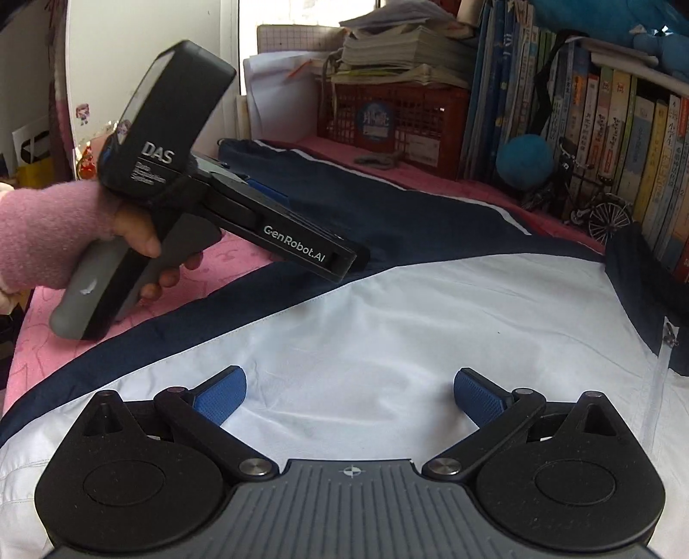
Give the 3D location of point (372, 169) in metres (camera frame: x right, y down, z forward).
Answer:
(0.029, -0.180, 0.442)

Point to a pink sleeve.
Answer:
(48, 232)

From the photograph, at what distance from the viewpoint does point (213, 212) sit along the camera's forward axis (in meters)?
0.139

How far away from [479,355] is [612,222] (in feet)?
0.977

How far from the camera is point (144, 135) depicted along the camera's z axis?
9.5 cm

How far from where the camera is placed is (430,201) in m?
0.310

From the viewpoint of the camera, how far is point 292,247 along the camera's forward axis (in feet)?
0.509

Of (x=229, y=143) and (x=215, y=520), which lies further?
(x=229, y=143)

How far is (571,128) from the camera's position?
0.975 ft

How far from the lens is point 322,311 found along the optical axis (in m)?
0.183

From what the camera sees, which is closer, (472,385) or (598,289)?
(472,385)

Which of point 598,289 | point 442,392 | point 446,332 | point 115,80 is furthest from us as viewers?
point 115,80

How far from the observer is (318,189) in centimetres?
34.8

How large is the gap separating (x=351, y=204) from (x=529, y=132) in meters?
0.251

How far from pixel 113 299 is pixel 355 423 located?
14.4cm

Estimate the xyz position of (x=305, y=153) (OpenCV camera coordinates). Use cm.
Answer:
(-7.3, -22.4, 47.6)

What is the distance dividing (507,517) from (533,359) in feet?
0.437

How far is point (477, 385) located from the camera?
0.107m
